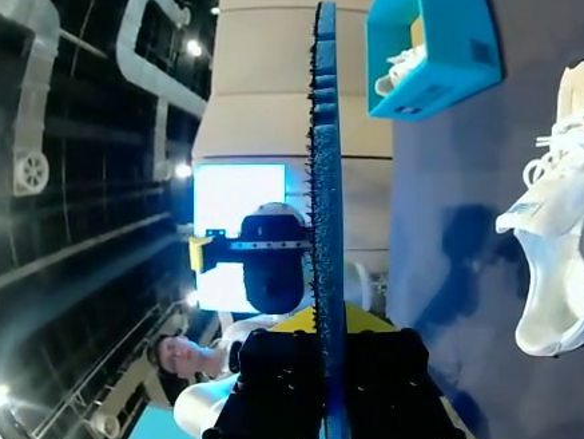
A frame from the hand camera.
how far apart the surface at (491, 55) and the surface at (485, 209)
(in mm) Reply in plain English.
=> In the real scene, the surface at (491, 55) and the surface at (485, 209) are separated by 258 millimeters, point to point.
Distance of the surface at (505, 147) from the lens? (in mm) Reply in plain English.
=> The surface at (505, 147) sits 327 millimeters from the camera.
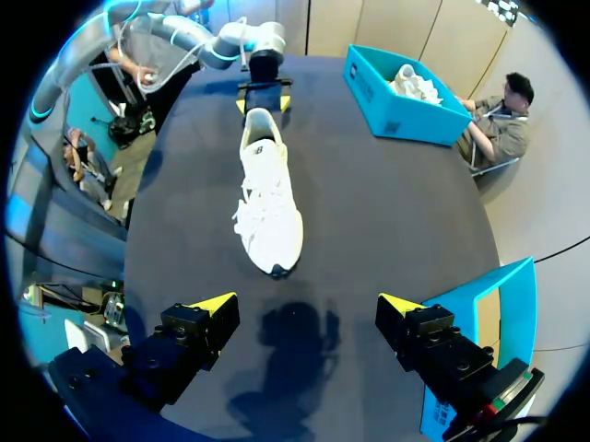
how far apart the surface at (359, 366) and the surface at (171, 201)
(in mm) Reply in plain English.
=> In the real scene, the surface at (359, 366) and the surface at (171, 201) are separated by 511 millimeters, point to point.
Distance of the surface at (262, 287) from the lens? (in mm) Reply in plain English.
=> The surface at (262, 287) sits 313 millimeters from the camera.
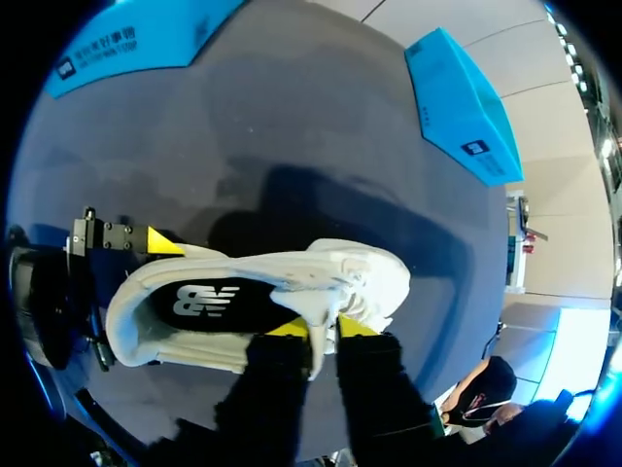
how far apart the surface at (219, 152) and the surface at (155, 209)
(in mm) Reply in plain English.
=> In the real scene, the surface at (219, 152) and the surface at (155, 209) are separated by 91 millimeters, point to point.
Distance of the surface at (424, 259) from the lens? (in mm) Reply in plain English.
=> The surface at (424, 259) sits 318 millimeters from the camera.
